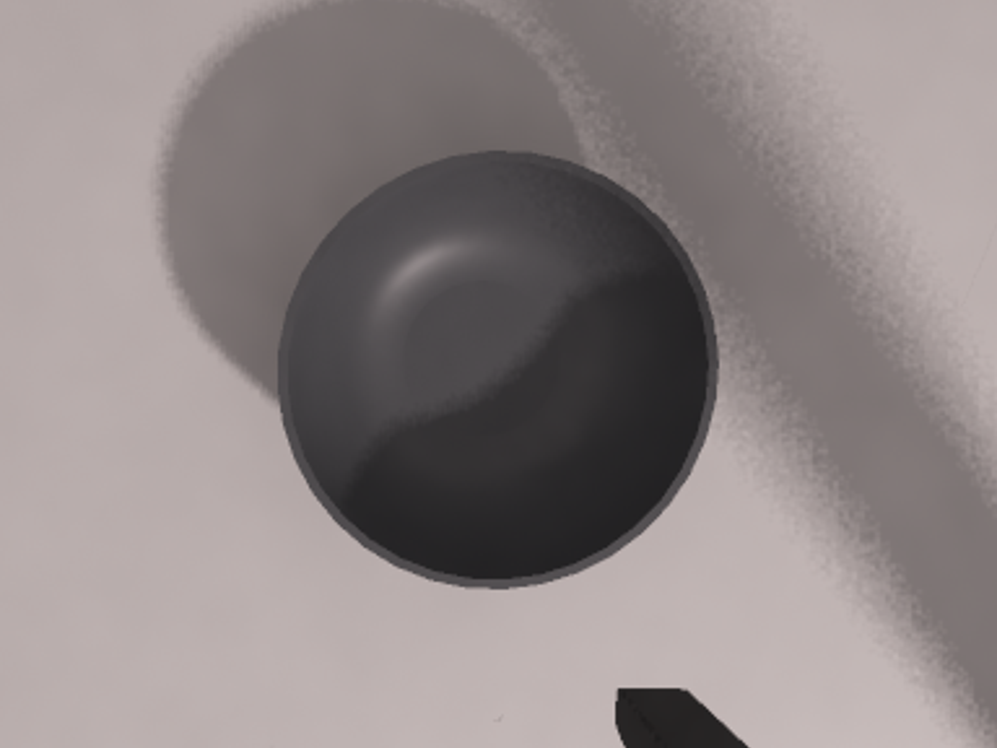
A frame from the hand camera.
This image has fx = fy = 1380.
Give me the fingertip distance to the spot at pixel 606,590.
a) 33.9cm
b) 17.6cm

a

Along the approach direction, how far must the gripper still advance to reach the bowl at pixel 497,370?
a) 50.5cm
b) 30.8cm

b

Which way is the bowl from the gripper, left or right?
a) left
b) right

b

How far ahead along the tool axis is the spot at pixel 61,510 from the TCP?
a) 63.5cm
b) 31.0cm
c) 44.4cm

b

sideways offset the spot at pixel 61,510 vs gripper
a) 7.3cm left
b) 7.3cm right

a

